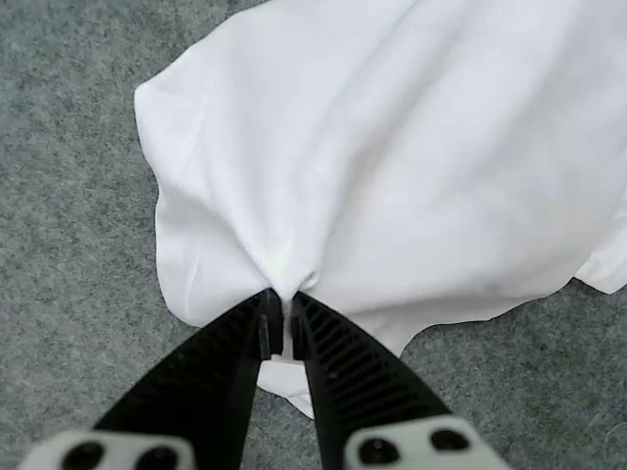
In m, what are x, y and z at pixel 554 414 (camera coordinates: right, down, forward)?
(0.145, 0.107, 0.257)

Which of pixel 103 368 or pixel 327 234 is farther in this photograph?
pixel 103 368

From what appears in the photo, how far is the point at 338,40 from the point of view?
0.172 m

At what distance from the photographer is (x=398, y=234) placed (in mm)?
164

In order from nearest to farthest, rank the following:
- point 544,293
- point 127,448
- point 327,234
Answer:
point 127,448, point 327,234, point 544,293

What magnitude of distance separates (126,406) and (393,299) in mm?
106

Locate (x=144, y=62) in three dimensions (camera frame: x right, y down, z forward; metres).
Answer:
(-0.080, -0.085, 0.227)

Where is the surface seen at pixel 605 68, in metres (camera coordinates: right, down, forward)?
(0.122, -0.065, 0.179)

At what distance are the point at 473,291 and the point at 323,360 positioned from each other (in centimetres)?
10.4

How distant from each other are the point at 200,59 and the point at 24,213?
0.138m

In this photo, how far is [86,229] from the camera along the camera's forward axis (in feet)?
0.785

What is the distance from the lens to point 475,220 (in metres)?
0.172

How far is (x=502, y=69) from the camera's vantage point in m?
0.166

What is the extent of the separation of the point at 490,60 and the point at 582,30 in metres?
0.042

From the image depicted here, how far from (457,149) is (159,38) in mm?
157

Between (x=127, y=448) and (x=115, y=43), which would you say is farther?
(x=115, y=43)

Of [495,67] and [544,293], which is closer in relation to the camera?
[495,67]

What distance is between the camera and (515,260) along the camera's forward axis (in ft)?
0.619

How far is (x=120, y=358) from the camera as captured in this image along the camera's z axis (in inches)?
9.87

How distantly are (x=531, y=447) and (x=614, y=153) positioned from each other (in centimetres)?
17.5

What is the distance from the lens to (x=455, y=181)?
0.548 feet

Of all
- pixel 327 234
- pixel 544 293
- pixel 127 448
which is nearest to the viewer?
pixel 127 448

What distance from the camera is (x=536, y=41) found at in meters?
0.168
